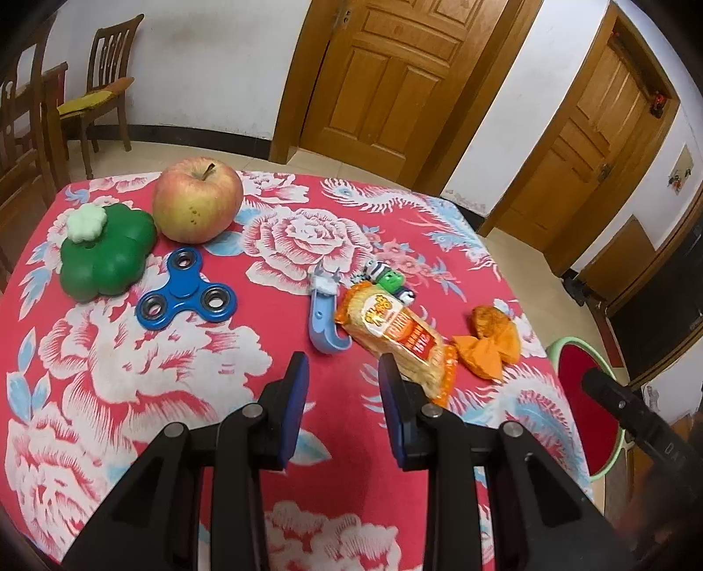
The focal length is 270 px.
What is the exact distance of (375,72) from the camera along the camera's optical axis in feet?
3.695

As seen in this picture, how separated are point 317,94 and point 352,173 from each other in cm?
54.4

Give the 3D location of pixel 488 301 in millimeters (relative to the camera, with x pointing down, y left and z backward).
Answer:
(11, -150, -262)

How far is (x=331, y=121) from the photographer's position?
1.392 metres

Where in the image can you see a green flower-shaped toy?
(105,258)

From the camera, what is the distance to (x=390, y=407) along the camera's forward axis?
91 mm

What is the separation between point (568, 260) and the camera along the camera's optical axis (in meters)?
1.596

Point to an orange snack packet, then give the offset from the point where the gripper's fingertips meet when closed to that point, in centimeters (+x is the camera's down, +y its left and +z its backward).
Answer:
(395, 336), offset (-0.6, -3.1, -4.0)

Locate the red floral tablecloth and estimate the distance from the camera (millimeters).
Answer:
(131, 373), 120 millimeters

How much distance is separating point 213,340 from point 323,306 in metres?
0.076

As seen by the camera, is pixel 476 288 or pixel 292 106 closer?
pixel 476 288

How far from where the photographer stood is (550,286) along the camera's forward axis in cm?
155.3

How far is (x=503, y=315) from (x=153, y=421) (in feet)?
0.888

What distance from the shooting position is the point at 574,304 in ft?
5.165

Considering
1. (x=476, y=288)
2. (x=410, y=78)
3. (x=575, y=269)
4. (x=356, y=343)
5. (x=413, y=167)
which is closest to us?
(x=356, y=343)

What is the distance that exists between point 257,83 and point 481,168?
126.9cm

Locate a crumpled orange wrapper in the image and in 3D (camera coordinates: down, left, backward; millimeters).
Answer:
(490, 342), at (43, -119, -201)

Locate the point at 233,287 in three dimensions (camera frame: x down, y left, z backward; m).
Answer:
(-0.002, 0.082, -0.182)

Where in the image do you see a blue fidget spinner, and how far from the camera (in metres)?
(185,296), 0.154 metres

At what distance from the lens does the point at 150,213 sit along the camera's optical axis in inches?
7.79

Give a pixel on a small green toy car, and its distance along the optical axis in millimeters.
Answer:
(390, 281), 208 millimeters

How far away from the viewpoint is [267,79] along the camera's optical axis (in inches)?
39.08

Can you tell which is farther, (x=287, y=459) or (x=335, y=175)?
(x=335, y=175)
